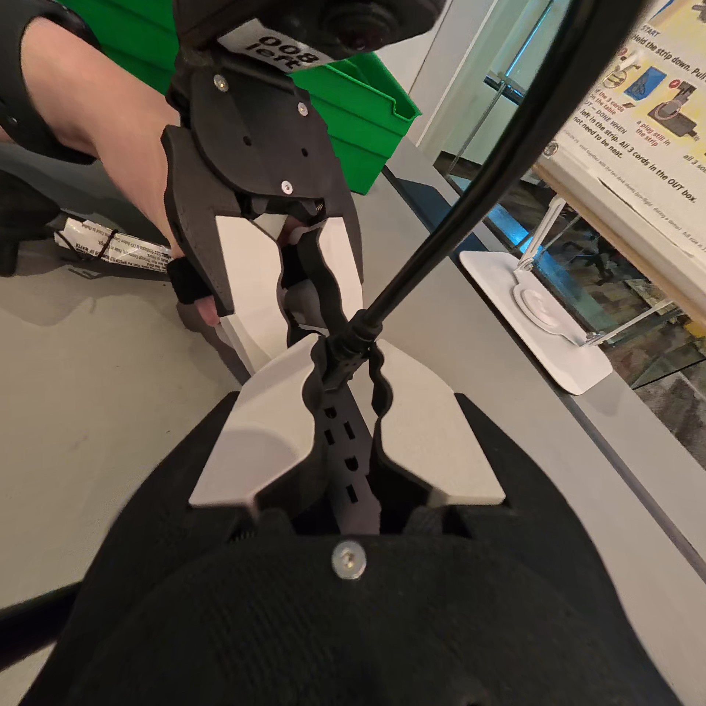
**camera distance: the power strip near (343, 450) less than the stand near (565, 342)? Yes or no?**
Yes

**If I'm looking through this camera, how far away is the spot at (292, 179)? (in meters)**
About 0.141 meters from the camera.

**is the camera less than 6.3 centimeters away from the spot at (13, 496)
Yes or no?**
No

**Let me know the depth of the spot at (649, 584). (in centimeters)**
Roughly 22.1 centimeters from the viewpoint.

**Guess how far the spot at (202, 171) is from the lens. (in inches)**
The depth is 4.6 inches.

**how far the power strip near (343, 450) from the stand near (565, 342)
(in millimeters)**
I'd say 371 millimeters.

